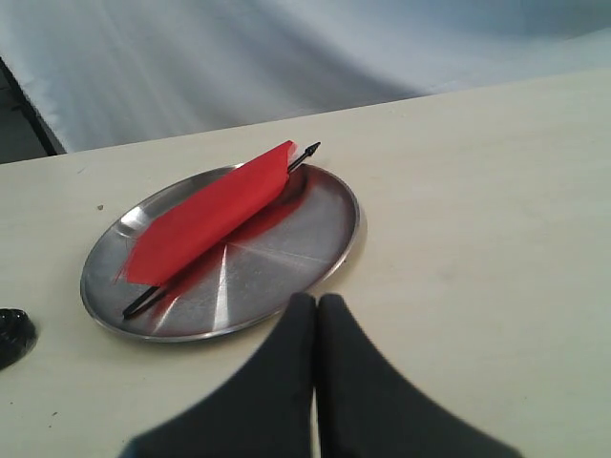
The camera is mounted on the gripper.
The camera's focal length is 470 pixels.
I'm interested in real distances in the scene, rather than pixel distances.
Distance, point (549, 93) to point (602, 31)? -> 58.9 centimetres
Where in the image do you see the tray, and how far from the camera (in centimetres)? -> (285, 251), 42.9 centimetres
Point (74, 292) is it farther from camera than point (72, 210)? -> No
